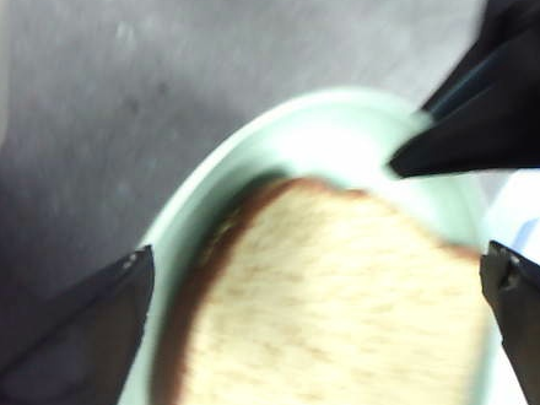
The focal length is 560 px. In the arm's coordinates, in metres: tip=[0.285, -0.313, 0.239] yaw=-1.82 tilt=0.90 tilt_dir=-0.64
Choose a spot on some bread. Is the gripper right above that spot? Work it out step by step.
Bread: pixel (329, 323)
Going straight down, the gripper lands at: (255, 297)
Offset right in the image ≈ 0.025 m
Offset up in the image ≈ -0.006 m
Image right, in the arm's axes = (cos(yaw), sin(yaw)) = (cos(-1.82), sin(-1.82)) = (-0.247, -0.969)
Image up, in the arm's axes = (-sin(yaw), cos(yaw)) = (0.969, -0.247)
Move = offset right × image right + offset up × image up = 0.025 × (-0.247, -0.969) + (-0.006) × (0.969, -0.247) = (-0.012, -0.023) m
Goal = tip + move = (0.285, -0.313) + (-0.012, -0.023) = (0.273, -0.336) m
Length of the move = √((-0.012)² + (-0.023)²) = 0.026 m
Lined up (within 0.02 m)? 0.026 ≥ 0.02, so no
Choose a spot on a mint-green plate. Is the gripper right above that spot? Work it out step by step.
Mint-green plate: pixel (338, 135)
Going straight down, the gripper lands at: (255, 297)
Offset right in the image ≈ 0.028 m
Offset up in the image ≈ 0.060 m
Image right, in the arm's axes = (cos(yaw), sin(yaw)) = (cos(-1.82), sin(-1.82)) = (-0.247, -0.969)
Image up, in the arm's axes = (-sin(yaw), cos(yaw)) = (0.969, -0.247)
Move = offset right × image right + offset up × image up = 0.028 × (-0.247, -0.969) + 0.060 × (0.969, -0.247) = (0.051, -0.042) m
Goal = tip + move = (0.285, -0.313) + (0.051, -0.042) = (0.336, -0.355) m
Length of the move = √(0.051² + (-0.042)²) = 0.066 m
Lined up (within 0.02 m)? 0.066 ≥ 0.02, so no
